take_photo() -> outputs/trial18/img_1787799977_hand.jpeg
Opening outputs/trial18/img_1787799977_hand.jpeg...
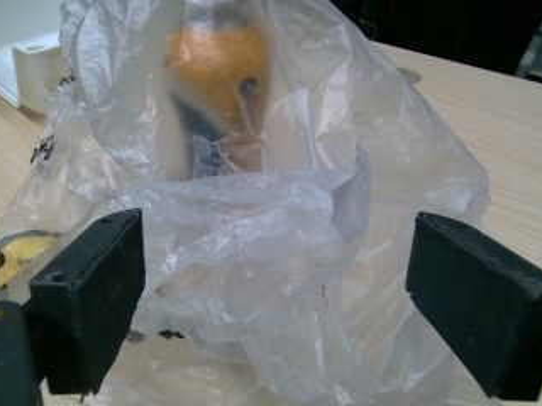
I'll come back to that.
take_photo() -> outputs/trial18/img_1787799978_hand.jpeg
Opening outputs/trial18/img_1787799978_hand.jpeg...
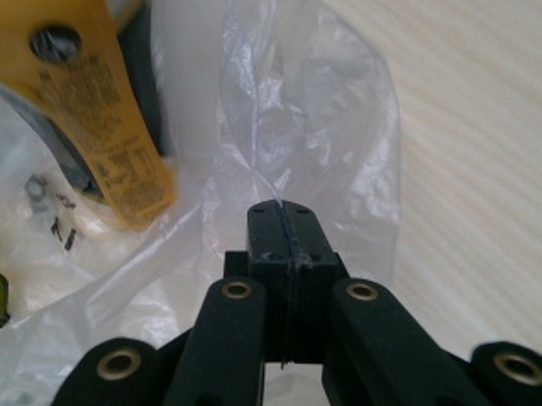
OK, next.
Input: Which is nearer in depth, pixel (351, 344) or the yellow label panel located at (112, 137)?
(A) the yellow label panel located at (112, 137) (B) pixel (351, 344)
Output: B
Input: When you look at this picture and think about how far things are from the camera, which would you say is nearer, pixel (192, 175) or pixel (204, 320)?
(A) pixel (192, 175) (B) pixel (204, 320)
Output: B
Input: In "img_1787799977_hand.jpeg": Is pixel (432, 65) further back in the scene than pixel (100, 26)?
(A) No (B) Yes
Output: B
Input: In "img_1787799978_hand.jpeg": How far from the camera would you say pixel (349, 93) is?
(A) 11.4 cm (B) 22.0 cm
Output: B
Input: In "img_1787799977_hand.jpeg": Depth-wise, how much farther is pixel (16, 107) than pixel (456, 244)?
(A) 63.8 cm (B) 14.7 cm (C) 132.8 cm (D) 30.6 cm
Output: D
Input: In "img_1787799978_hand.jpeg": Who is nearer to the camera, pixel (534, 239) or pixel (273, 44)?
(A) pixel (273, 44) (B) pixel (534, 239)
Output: B
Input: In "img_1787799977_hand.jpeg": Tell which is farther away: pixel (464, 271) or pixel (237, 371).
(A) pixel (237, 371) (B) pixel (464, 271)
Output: A
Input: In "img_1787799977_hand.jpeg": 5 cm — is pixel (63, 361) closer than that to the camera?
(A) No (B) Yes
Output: A
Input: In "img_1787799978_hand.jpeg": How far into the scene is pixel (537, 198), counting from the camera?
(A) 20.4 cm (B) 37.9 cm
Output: A
